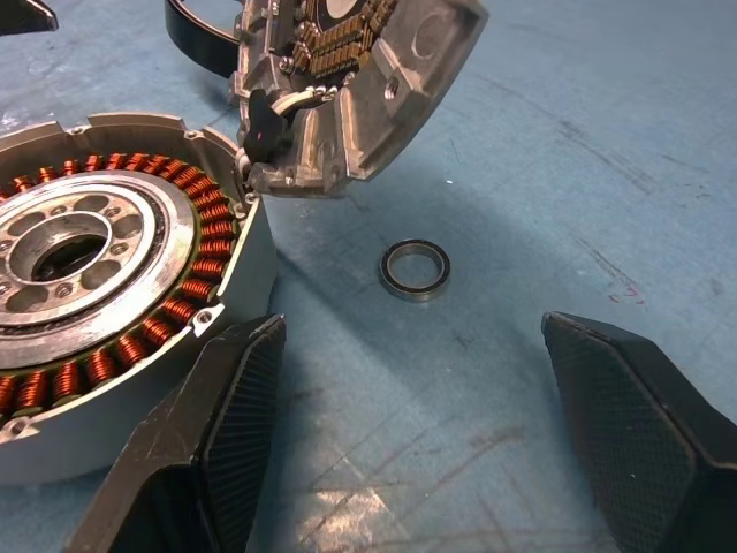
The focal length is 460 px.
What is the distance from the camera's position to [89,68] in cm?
22.4

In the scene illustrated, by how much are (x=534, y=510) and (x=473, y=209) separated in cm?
9.3

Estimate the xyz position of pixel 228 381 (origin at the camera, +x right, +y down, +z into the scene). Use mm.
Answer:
(-21, 17, 71)

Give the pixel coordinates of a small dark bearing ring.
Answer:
(416, 269)

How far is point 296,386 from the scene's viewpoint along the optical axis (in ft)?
0.372

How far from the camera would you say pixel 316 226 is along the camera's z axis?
5.85 inches

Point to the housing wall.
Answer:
(248, 271)

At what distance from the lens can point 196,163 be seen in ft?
0.445

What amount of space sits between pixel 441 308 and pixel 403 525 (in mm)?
56

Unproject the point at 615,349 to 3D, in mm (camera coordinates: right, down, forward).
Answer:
(42, 12, 75)

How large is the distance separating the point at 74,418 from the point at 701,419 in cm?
9.6

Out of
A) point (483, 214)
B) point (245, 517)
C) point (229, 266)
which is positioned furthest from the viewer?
point (483, 214)

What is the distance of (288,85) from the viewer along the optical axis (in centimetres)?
11.2

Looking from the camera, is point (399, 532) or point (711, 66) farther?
point (711, 66)

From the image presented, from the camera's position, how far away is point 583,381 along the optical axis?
0.279 ft

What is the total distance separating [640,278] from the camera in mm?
133

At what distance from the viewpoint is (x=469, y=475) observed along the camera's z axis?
0.099m
